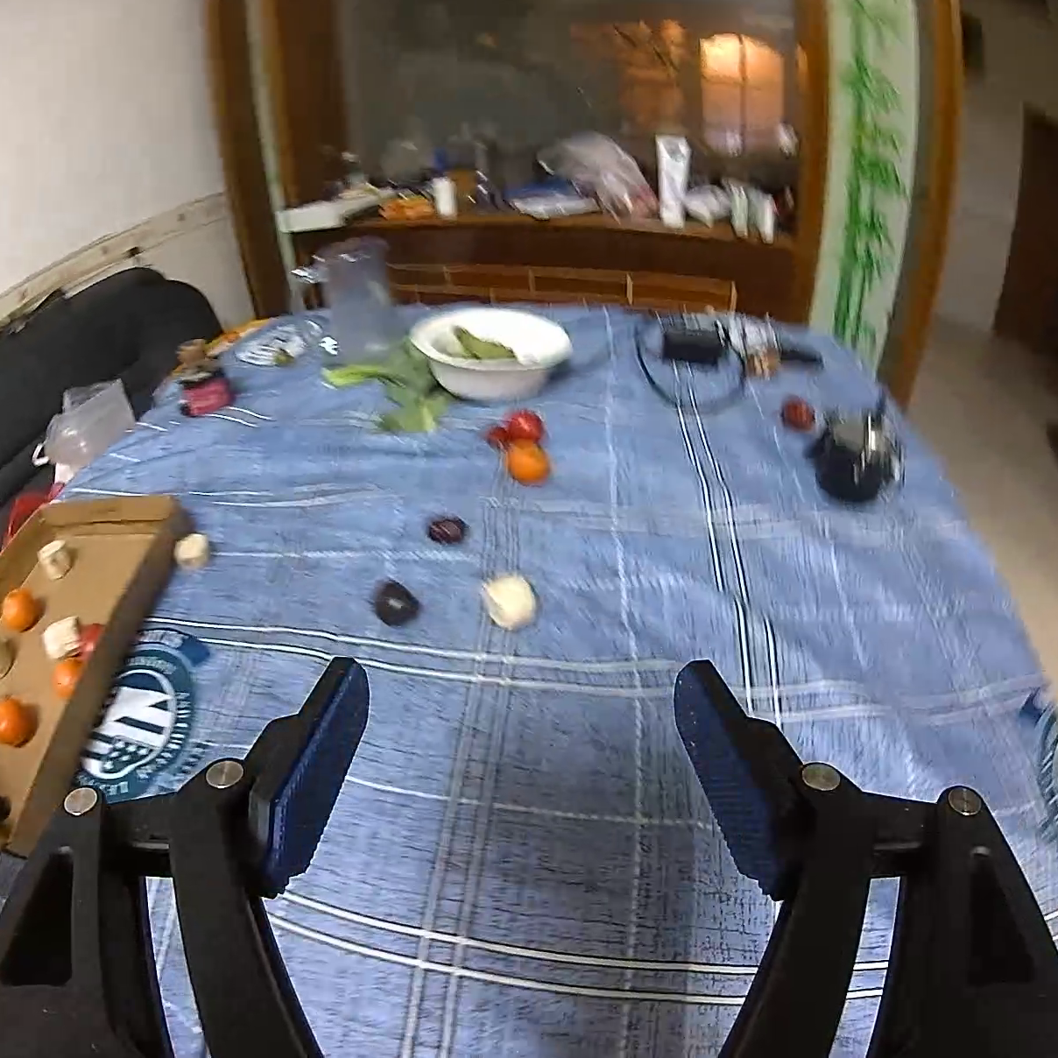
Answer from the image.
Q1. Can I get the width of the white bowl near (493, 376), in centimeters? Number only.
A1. 14.5

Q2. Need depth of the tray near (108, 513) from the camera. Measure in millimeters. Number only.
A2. 380

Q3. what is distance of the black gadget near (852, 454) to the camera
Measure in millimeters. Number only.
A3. 353

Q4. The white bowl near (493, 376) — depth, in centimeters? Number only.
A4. 47.8

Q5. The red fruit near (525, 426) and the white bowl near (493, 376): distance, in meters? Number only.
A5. 0.069

